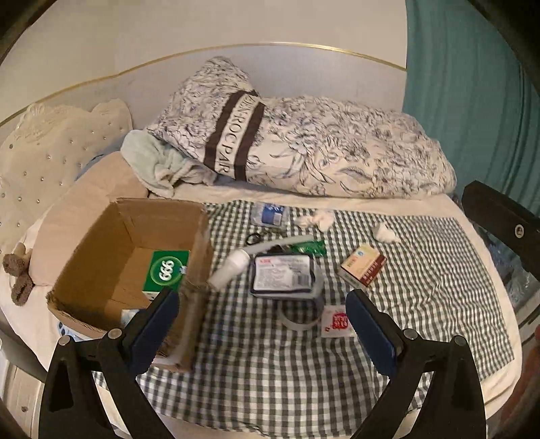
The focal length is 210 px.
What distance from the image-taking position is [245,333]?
0.328 m

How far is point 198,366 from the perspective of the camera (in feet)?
0.905

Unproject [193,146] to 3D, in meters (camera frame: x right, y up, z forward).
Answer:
(-0.206, 0.255, 0.566)

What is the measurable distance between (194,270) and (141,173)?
0.493 meters

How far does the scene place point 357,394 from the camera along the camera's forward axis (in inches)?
8.84

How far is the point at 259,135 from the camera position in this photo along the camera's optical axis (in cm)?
55.8

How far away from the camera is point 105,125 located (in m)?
0.972

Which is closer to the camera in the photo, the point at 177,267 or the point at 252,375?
the point at 252,375

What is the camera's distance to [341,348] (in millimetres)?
299

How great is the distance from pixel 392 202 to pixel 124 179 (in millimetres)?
907

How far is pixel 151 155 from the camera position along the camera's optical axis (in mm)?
601

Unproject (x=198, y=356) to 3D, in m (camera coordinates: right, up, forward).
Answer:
(-0.107, -0.208, 0.290)

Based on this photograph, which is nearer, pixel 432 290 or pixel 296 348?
pixel 296 348

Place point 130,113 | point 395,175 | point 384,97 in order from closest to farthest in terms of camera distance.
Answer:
point 395,175 < point 384,97 < point 130,113

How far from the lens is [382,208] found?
59.8cm

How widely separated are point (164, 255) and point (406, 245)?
1.917 ft

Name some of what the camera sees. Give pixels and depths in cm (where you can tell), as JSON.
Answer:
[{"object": "white bottle", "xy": [231, 268], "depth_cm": 40.3}, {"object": "green wrapper", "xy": [309, 248]}, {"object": "tufted headboard", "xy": [44, 149]}, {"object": "teal curtain", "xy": [473, 101]}, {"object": "tape ring", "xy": [299, 319]}, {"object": "mint towel", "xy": [159, 162], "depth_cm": 61.5}]

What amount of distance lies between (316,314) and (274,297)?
0.286ft
